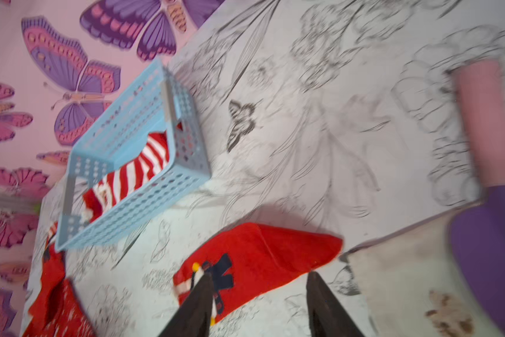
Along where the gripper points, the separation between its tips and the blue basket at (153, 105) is 0.345 m.
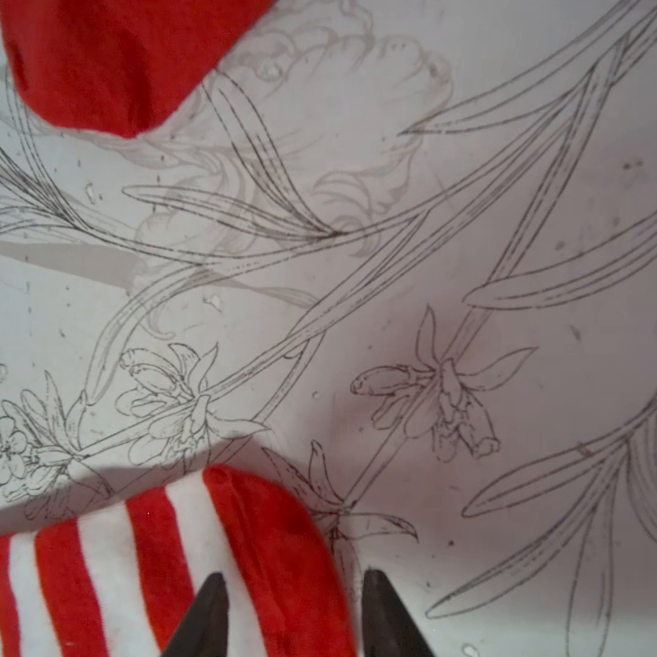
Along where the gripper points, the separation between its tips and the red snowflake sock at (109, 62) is 0.083 m.
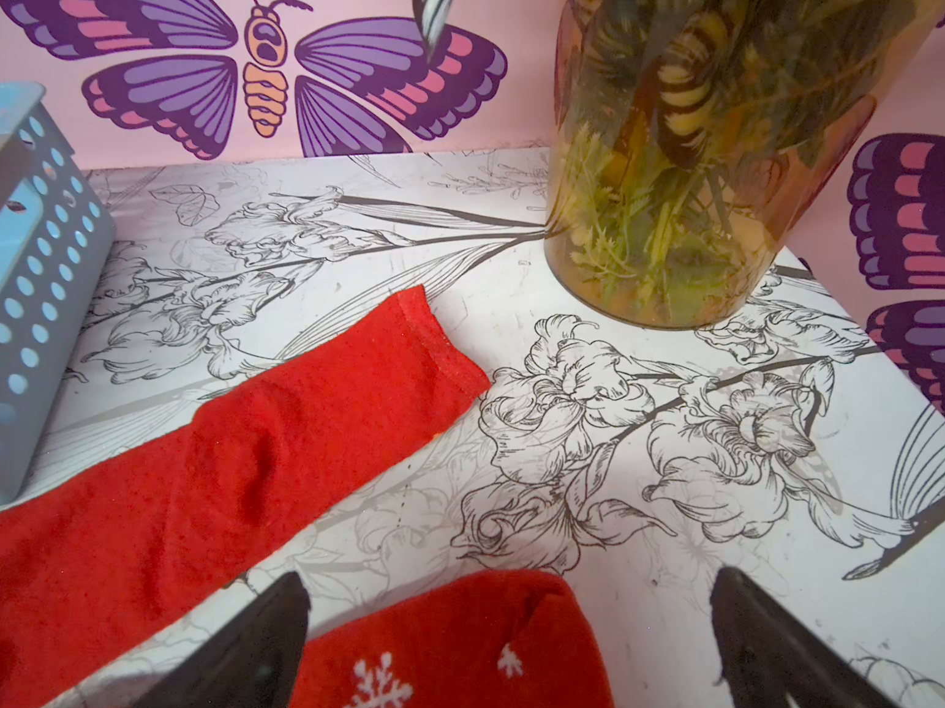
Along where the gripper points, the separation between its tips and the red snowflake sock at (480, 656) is 0.023 m.
